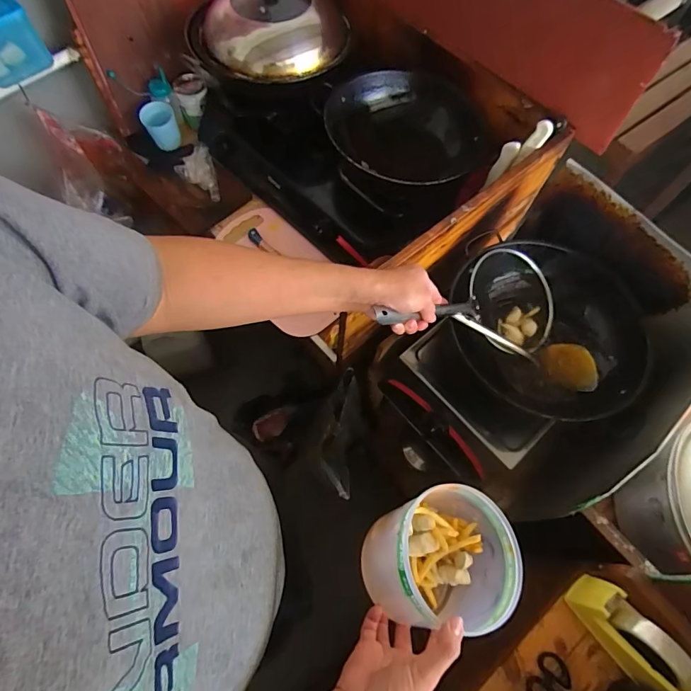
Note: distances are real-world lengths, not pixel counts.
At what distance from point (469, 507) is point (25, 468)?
465 millimetres

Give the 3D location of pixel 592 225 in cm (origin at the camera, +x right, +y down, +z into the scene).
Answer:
(41.9, -20.4, 72.1)

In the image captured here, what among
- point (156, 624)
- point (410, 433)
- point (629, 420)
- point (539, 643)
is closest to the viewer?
point (156, 624)

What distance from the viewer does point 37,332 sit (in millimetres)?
242

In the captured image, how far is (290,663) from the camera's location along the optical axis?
107.2 cm

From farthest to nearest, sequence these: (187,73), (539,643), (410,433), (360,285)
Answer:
(410,433) → (187,73) → (539,643) → (360,285)

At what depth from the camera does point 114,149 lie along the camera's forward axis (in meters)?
1.085

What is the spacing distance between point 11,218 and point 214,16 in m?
0.879

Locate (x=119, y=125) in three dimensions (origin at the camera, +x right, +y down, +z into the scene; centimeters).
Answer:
(-56.7, -55.1, 106.5)

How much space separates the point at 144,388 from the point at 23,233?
0.119 meters

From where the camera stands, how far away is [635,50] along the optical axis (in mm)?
633

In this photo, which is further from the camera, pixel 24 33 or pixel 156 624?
pixel 24 33

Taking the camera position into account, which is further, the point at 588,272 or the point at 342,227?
the point at 342,227

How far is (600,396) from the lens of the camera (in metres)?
0.694

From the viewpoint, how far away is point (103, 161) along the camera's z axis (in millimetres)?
1122

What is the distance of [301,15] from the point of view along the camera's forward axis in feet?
2.689

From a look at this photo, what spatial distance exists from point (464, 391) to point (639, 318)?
32.3 cm

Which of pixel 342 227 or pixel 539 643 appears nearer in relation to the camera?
pixel 539 643

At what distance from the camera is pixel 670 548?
627 millimetres

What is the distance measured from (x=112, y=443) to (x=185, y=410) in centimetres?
7.7

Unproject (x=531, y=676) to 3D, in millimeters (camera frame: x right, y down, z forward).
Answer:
(261, 466, 598)

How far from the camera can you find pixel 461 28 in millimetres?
1041

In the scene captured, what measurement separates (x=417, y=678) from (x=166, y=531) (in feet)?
0.879
